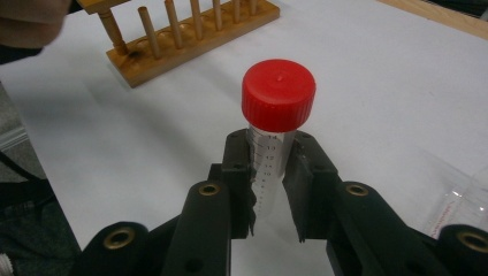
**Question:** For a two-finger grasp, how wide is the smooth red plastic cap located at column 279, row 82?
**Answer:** Approximately 1.7 centimeters

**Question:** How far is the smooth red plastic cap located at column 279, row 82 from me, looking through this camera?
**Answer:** Approximately 6.0 centimeters

